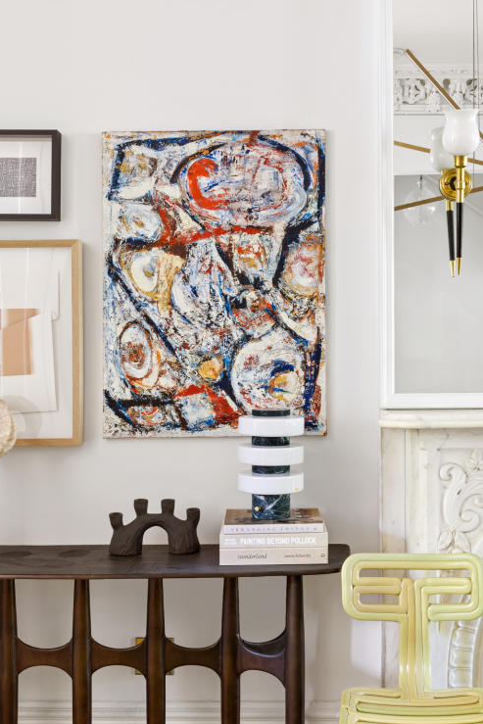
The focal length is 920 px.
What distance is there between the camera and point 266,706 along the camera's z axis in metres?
2.66

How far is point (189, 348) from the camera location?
266 centimetres

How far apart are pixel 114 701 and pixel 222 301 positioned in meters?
1.20

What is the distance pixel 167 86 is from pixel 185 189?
0.31 metres

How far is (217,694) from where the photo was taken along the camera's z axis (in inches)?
105

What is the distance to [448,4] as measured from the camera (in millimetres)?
2571

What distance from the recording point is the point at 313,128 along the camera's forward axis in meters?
2.65

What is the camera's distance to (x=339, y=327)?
8.72 ft

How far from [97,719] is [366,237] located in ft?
5.21

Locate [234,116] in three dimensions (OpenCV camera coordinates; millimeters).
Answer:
(-19, -714, 2664)

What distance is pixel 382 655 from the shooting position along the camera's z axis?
8.65 ft

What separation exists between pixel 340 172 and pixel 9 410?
1160 millimetres

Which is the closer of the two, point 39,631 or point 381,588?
point 381,588

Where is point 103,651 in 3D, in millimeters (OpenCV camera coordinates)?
(-368, 775, 2498)

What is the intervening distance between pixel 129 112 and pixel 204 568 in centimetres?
131

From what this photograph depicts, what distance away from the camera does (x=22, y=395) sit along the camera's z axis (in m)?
2.69

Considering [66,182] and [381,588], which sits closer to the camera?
[381,588]

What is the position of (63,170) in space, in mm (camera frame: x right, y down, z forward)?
(-517, -556, 2697)

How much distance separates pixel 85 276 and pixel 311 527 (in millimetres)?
978

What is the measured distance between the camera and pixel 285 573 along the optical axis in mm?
2339
